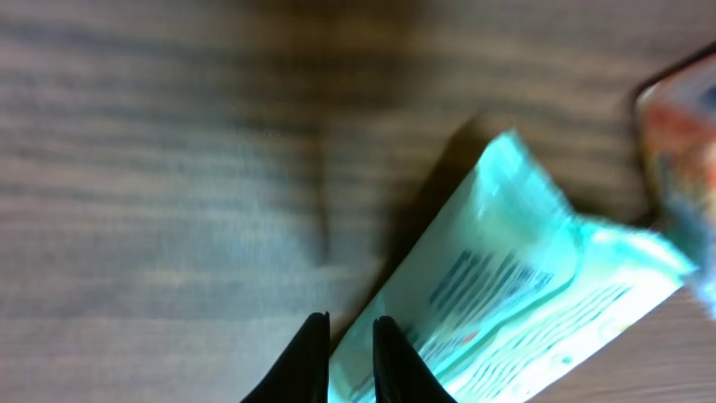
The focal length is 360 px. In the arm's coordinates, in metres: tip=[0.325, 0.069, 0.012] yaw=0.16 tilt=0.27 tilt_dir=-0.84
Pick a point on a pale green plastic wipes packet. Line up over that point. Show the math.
Pale green plastic wipes packet: pixel (526, 279)
Going straight down, the gripper lands at: (345, 275)
Error right in the image: about 0.051 m
Error up in the image: about 0.005 m
Image right, in the arm's axes = (cos(yaw), sin(yaw)) = (cos(0.16), sin(0.16)) = (0.987, 0.159)
Image up, in the arm's axes = (-sin(yaw), cos(yaw)) = (-0.159, 0.987)
Move = error right * image right + error up * image up = 0.051 * (0.987, 0.159) + 0.005 * (-0.159, 0.987) = (0.050, 0.013) m
New position = tip + move = (0.325, 0.069) + (0.050, 0.013) = (0.375, 0.082) m
Distance to move = sqrt(0.050^2 + 0.013^2) = 0.052 m
Lined up before the move (within 0.02 m)? 0.052 >= 0.02, so no
